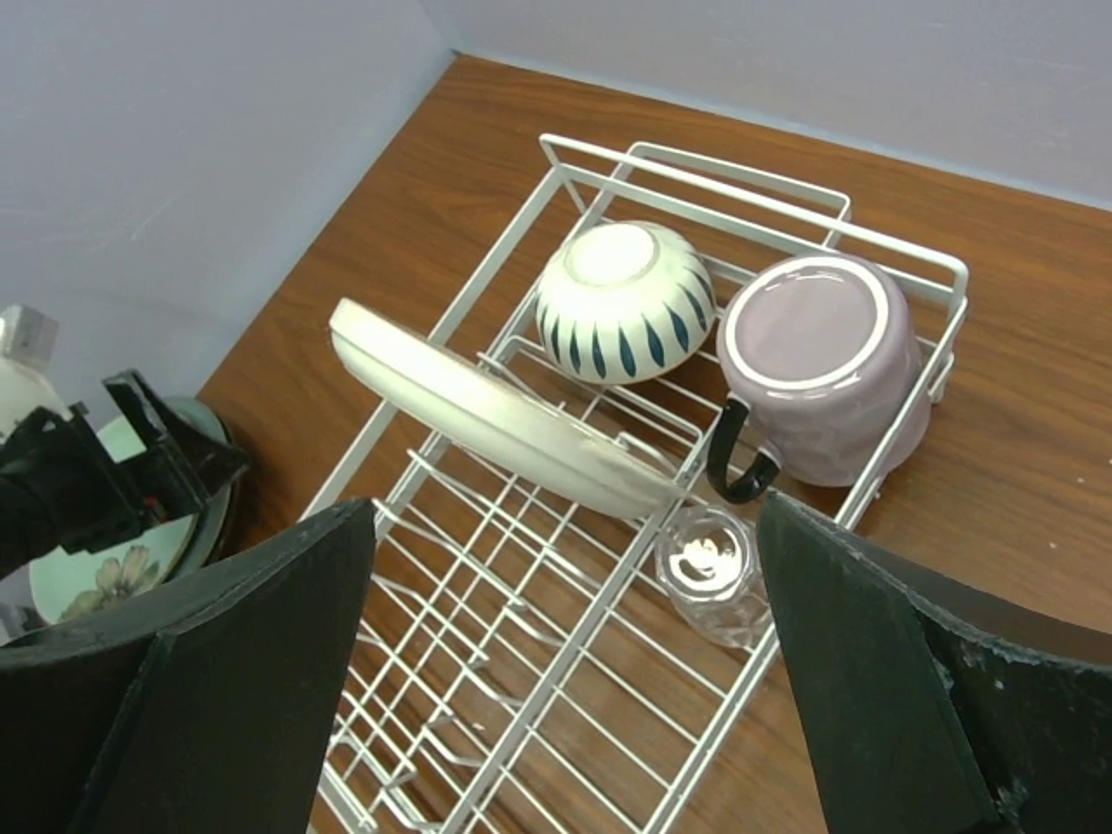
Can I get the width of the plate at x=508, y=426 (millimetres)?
28 millimetres
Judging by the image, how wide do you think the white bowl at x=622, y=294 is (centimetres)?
10.2 centimetres
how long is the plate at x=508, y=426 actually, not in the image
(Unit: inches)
6.0 inches
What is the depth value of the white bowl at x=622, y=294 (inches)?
15.1 inches
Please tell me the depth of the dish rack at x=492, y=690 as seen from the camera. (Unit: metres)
0.428 metres
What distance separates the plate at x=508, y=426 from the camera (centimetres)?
25.1 centimetres
